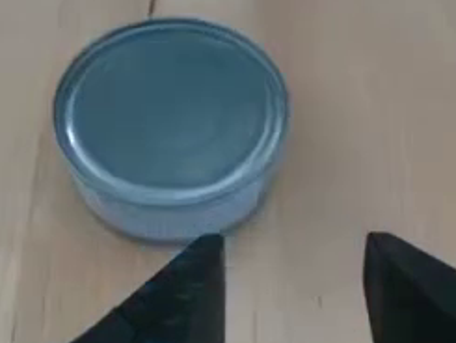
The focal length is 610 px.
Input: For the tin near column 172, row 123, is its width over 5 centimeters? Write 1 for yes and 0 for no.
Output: 1
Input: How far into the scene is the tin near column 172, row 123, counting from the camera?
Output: 21.1 centimeters
